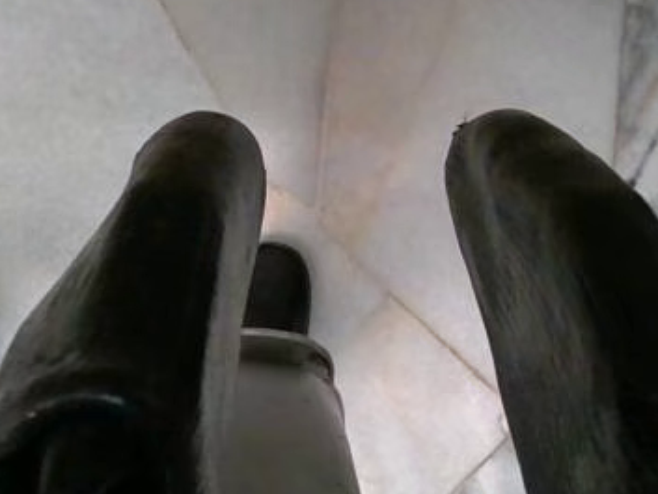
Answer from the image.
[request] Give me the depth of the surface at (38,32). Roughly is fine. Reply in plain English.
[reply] Depth: 62 cm.
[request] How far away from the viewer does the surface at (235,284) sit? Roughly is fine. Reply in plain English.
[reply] Close to 8 cm.
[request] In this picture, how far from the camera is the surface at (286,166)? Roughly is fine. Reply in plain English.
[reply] I'd say 63 cm.
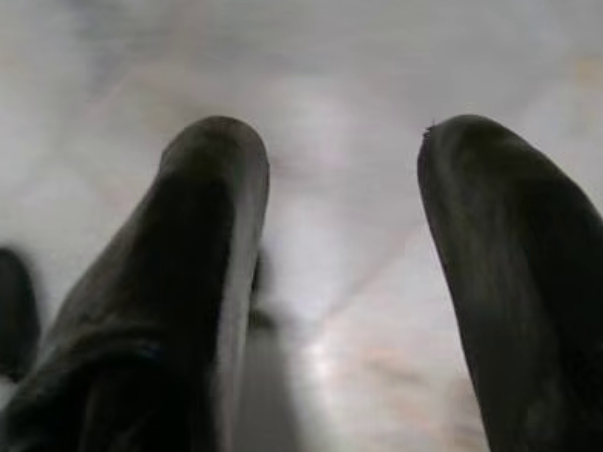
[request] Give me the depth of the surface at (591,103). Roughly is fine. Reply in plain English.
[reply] Depth: 64 cm.
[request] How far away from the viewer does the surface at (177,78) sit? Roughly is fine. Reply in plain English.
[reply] Close to 63 cm.
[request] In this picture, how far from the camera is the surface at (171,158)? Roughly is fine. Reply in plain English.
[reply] I'd say 8 cm.
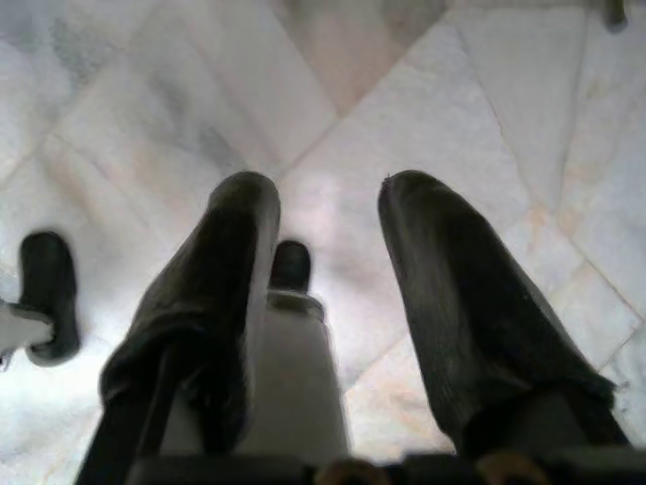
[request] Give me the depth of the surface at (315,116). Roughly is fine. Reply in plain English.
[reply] Depth: 62 cm.
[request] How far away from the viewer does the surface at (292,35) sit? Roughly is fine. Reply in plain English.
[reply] Close to 61 cm.
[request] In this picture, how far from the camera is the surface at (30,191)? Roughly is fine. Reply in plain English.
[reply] I'd say 60 cm.
